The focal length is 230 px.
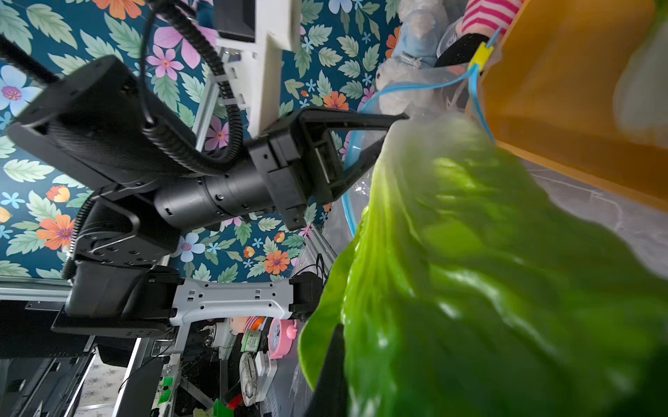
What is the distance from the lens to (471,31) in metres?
0.339

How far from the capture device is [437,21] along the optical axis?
0.389 m

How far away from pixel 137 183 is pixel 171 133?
0.052 m

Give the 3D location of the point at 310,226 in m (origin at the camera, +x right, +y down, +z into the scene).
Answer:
(-0.114, 0.074, 0.792)

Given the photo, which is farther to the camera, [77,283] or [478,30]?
[478,30]

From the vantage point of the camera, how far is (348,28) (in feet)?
2.109

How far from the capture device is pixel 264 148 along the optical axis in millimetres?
137

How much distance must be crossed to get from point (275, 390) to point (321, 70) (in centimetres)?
91.5

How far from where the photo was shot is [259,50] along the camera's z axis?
139 mm

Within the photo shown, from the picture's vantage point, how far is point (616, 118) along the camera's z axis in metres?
0.224

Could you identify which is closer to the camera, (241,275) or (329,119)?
(329,119)

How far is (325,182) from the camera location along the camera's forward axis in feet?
0.578

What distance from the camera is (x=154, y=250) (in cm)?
19.0

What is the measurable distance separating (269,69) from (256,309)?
1.319 ft

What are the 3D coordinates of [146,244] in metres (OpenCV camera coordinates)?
(-0.157, 0.031, 0.184)

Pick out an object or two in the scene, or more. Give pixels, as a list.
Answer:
- held cabbage (488, 270)

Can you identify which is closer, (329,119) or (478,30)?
(329,119)

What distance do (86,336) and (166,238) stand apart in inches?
9.36
